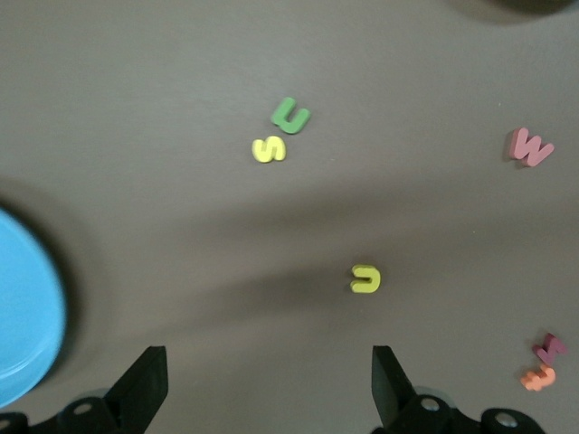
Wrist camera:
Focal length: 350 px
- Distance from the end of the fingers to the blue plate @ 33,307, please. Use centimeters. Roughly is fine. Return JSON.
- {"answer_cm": 25}
